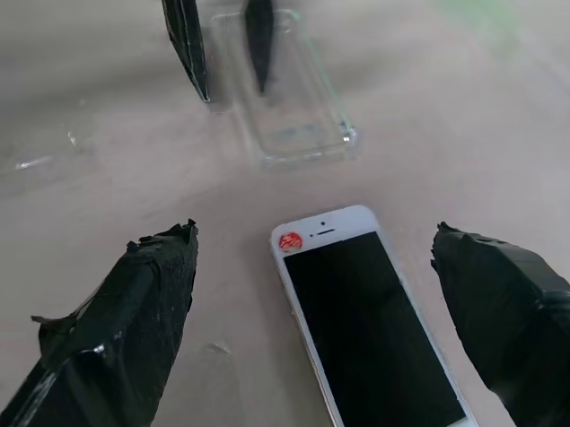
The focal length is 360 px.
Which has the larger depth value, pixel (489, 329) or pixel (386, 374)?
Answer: pixel (386, 374)
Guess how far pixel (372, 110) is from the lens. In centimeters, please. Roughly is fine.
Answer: about 22 centimeters
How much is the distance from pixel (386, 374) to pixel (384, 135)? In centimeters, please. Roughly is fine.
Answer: about 13 centimeters
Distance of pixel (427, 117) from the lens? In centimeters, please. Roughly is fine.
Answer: about 22 centimeters
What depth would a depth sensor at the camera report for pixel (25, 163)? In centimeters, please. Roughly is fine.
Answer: about 17 centimeters
